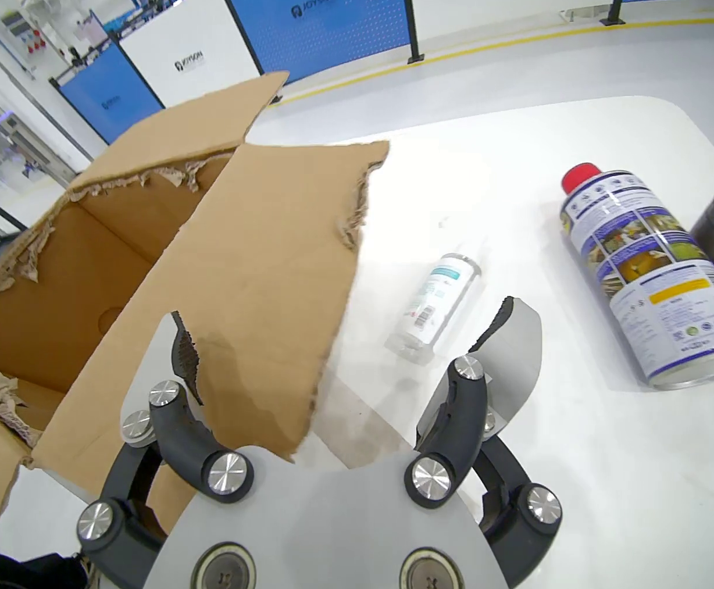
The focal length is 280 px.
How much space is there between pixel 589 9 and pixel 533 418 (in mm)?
3176

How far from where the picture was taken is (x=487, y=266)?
0.281 metres

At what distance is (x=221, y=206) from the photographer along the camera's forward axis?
17.6cm

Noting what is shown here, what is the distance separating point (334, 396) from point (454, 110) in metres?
2.046

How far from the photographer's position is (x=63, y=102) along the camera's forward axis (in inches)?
110.70

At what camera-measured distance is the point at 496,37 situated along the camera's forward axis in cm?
208.3

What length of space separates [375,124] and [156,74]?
2.625m

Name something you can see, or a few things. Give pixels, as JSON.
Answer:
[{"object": "small clear bottle", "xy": [436, 303]}, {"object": "dark cylinder", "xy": [713, 220]}, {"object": "red-capped spray can", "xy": [639, 266]}]

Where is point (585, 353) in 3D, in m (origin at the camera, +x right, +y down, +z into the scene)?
(0.175, 0.046, 0.218)

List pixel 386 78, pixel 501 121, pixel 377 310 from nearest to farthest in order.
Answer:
1. pixel 377 310
2. pixel 501 121
3. pixel 386 78

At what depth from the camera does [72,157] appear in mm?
3093

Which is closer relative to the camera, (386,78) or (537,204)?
(537,204)

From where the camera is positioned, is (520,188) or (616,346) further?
(520,188)

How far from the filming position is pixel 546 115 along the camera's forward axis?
1.221ft

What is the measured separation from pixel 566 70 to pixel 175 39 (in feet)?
10.810

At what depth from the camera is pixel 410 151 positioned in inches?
16.29

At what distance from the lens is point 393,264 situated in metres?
0.312

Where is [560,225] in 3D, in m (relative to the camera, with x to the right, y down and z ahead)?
(0.204, -0.070, 0.282)
